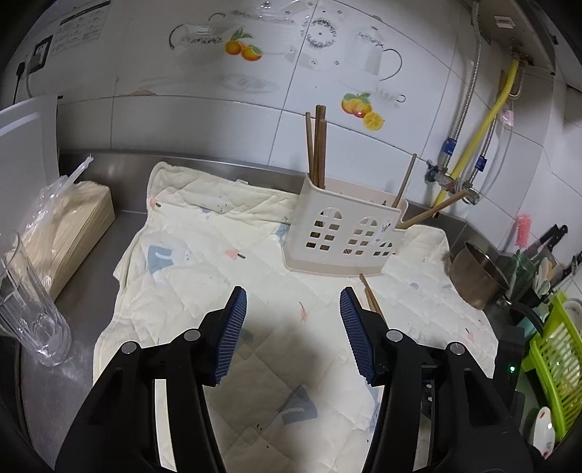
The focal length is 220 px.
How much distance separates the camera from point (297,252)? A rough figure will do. 340 mm
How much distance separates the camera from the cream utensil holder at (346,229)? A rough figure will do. 319 mm
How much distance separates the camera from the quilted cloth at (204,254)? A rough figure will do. 321 mm
